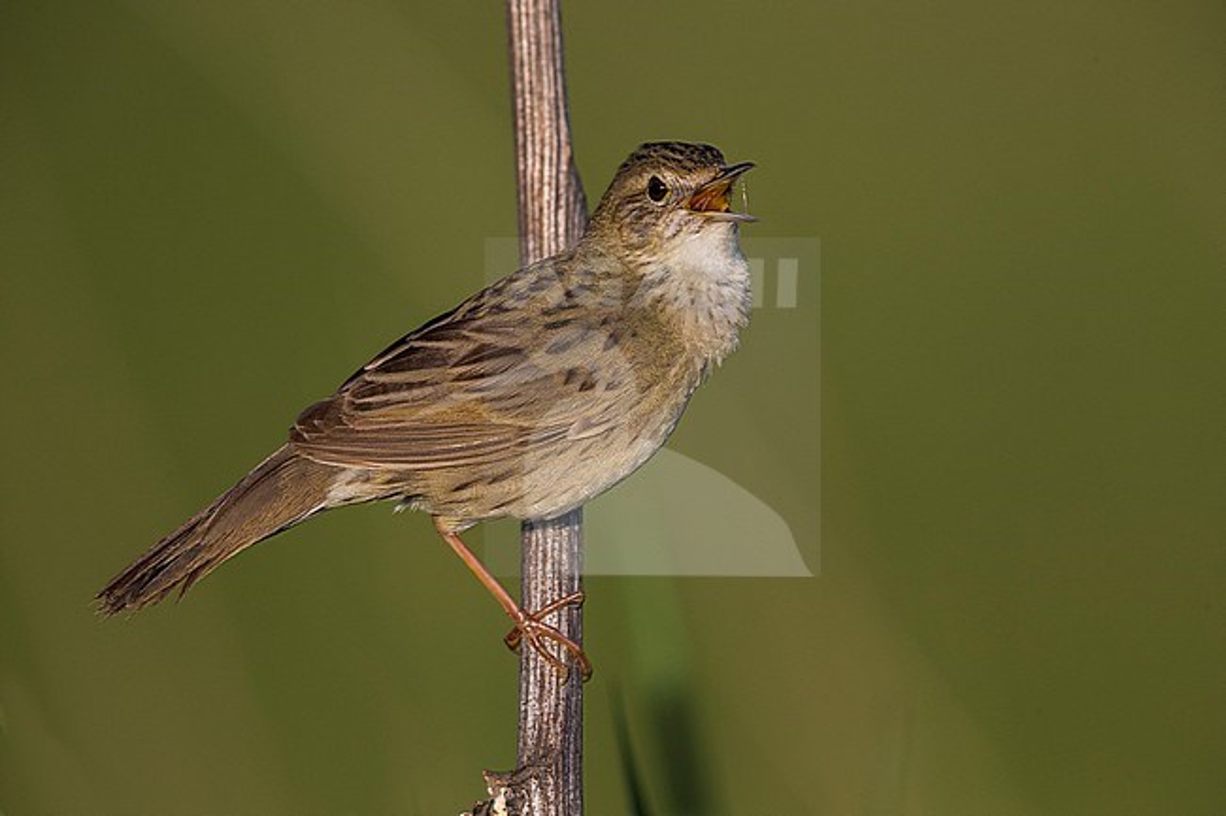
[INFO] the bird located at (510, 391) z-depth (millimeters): 385
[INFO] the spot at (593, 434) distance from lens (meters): 0.38
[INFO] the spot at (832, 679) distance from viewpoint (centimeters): 43
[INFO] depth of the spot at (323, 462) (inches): 15
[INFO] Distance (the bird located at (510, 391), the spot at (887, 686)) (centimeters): 9
